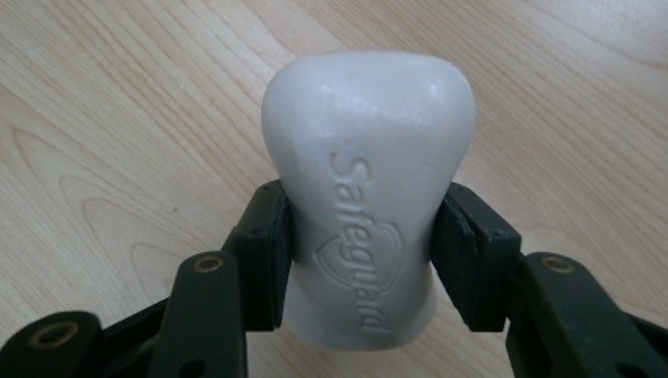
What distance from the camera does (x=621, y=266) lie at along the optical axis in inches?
5.77

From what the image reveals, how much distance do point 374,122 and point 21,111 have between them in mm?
171

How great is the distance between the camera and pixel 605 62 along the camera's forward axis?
158 mm

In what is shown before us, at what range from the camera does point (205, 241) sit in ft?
0.482

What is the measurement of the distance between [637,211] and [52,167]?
0.259 meters

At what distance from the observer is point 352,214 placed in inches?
3.21

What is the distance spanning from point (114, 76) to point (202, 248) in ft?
0.292

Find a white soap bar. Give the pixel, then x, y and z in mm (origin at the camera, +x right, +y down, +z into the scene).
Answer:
(366, 181), at (7, -2, 78)

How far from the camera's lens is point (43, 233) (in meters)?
0.147

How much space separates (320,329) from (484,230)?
0.176 ft

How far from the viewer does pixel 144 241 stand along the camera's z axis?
0.147 m

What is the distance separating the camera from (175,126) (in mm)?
153

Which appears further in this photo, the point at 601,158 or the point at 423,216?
the point at 601,158

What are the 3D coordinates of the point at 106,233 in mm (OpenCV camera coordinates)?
(-98, 20, 147)

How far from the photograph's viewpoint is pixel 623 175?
0.497 ft

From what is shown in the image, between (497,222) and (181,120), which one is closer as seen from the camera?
(497,222)

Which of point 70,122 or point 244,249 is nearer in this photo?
point 244,249

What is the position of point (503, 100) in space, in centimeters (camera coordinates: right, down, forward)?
(7.8, -4.0, 15.6)
